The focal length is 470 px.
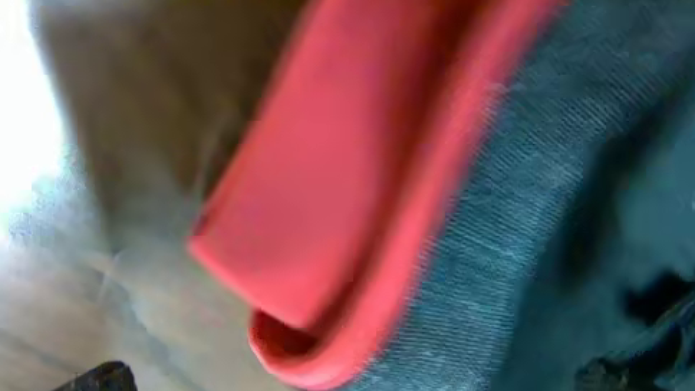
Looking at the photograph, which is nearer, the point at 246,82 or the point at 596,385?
the point at 596,385

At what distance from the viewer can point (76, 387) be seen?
77mm

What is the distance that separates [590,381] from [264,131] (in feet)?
0.263

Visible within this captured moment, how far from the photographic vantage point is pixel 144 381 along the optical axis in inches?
5.96

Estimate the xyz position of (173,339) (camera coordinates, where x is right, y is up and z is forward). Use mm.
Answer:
(-55, -46, 147)

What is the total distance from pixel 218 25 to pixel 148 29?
0.59 inches

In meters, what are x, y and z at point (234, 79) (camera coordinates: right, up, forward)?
(-0.027, 0.028, 0.114)

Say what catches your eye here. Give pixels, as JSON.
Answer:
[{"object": "red band", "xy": [368, 176]}]

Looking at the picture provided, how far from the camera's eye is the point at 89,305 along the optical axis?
13.2 centimetres

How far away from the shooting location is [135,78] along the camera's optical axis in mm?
107

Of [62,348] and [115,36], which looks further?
[62,348]

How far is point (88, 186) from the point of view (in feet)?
0.380

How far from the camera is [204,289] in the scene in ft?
0.463

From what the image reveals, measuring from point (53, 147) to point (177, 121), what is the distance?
0.028 m

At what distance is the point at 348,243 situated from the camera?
9.9 cm

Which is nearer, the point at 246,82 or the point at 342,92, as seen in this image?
the point at 342,92

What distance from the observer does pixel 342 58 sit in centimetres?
9.0
